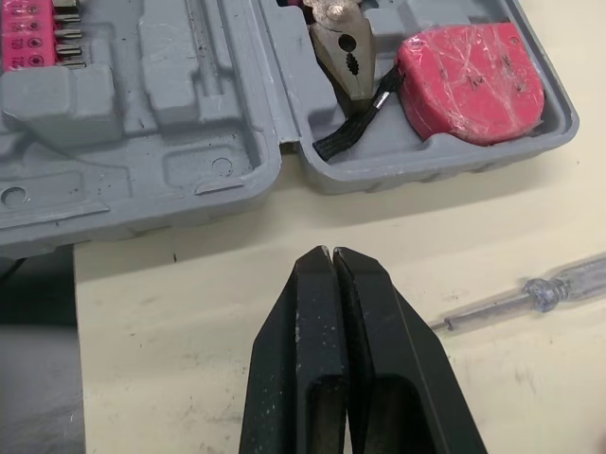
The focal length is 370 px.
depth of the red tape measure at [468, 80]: 15 cm
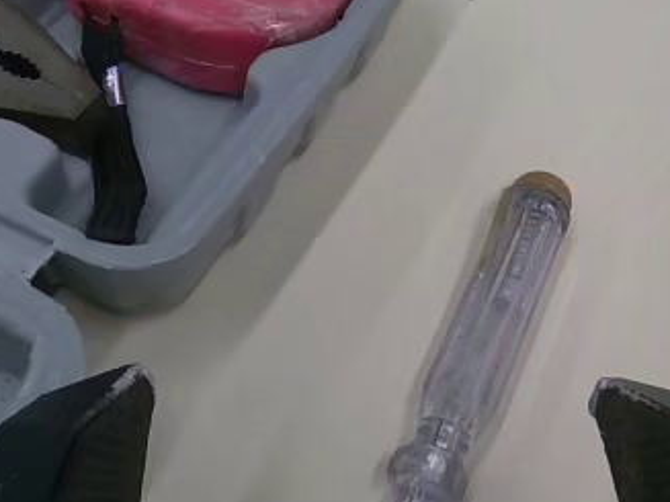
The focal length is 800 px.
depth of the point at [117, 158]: 15 cm
